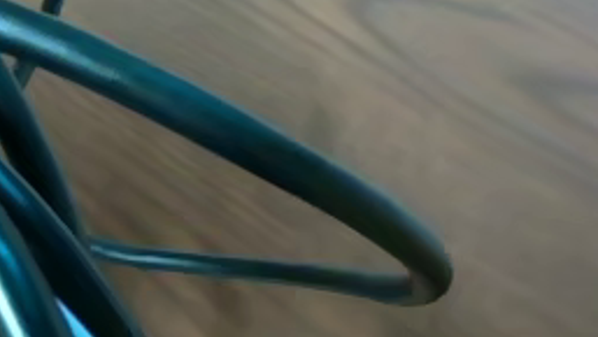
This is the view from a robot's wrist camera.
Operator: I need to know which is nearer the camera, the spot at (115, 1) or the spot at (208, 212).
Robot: spot at (208, 212)
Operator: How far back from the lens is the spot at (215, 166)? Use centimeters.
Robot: 37.1
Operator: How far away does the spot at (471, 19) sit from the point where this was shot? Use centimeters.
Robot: 46.0
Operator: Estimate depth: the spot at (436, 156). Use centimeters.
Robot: 39.6
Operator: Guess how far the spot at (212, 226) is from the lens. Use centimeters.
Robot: 35.0
